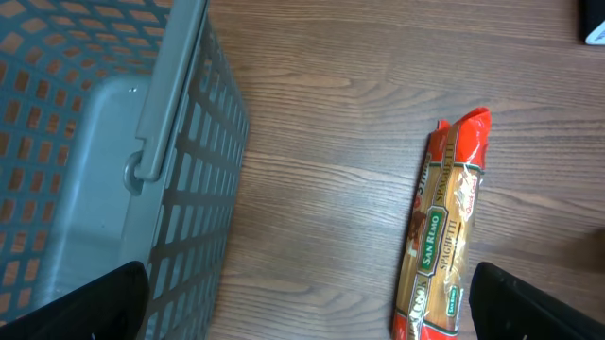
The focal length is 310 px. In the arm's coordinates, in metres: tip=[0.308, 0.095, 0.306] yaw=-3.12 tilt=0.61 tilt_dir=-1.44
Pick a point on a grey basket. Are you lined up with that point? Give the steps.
Grey basket: pixel (112, 161)
Spot straight below the gripper: (320, 232)
Gap right in the image ~ -0.297 m
Gap up in the image ~ 0.095 m
Image right, in the arm's axes = (cos(yaw), sin(yaw)) = (cos(-3.12), sin(-3.12)) = (-1.000, -0.022)
Image up, in the arm's axes = (-sin(yaw), cos(yaw)) = (0.022, -1.000)
Move = gap right * image right + gap up * image up = -0.297 * (-1.000, -0.022) + 0.095 * (0.022, -1.000) = (0.299, -0.088) m
New position = tip + move = (0.308, 0.095) + (0.299, -0.088) = (0.607, 0.007) m
Length of the move = sqrt(0.299**2 + (-0.088)**2) = 0.312 m
Lined up (within 0.02 m)? 0.312 >= 0.02, so no
